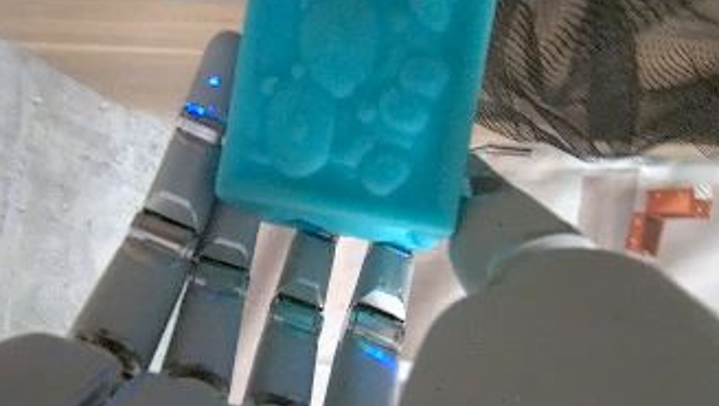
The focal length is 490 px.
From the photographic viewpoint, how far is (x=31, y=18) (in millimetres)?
381

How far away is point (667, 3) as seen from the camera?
0.260 meters

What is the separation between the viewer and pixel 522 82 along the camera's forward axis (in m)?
0.342

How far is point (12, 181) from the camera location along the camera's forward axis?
442 millimetres

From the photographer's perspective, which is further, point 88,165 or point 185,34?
point 88,165

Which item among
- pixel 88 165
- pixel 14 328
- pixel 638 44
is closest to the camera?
pixel 638 44

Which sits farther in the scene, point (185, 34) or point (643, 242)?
point (643, 242)

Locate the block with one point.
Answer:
(354, 84)

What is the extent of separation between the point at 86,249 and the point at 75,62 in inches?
7.61

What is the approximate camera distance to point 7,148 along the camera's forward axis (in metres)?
0.438

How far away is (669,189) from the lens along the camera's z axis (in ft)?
1.570

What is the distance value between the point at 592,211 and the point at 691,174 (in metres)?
0.079

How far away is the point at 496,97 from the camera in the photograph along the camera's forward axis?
37.3cm

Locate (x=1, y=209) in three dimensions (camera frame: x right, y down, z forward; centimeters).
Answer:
(-34.0, 0.5, 42.9)

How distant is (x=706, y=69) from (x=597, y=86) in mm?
53

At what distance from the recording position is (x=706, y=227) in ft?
1.531

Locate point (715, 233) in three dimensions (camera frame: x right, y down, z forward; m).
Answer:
(0.302, 0.030, 0.464)

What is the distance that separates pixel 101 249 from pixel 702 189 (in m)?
0.616
